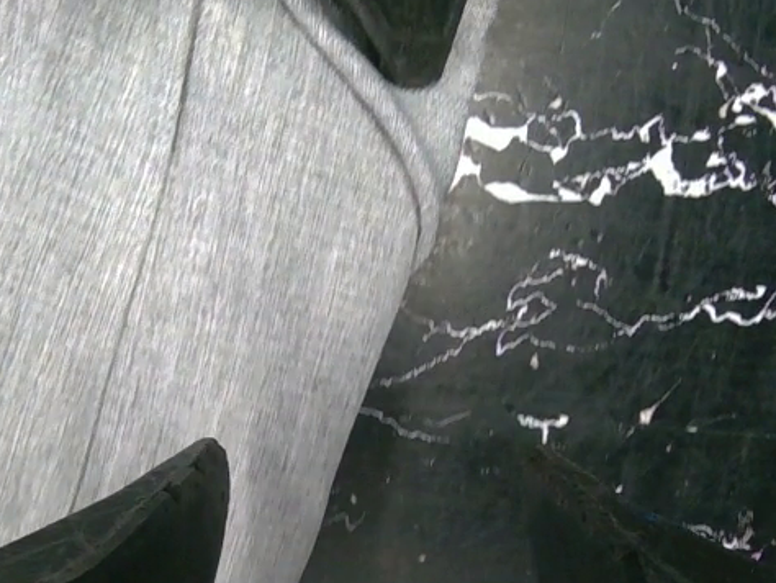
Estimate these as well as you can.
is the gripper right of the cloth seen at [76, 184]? Yes.
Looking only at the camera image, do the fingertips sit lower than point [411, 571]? No.
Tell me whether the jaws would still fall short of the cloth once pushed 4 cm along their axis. Yes.
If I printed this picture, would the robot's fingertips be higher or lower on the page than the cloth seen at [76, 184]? Lower.
